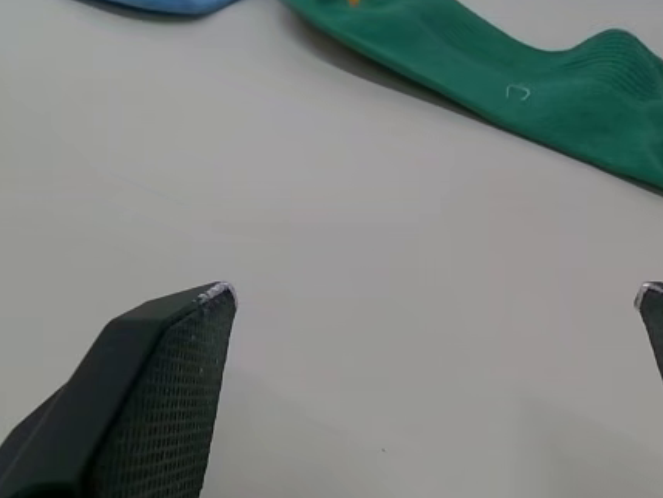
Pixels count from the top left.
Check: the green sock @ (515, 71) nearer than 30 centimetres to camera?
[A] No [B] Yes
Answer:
[B]
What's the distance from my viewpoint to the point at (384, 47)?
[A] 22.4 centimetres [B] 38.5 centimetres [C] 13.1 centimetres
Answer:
[A]
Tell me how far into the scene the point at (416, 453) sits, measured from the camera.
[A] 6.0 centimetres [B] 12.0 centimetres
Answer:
[B]
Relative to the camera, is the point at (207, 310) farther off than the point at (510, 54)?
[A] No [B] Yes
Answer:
[A]
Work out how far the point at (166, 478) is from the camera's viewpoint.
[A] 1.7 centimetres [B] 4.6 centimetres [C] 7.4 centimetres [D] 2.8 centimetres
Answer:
[C]
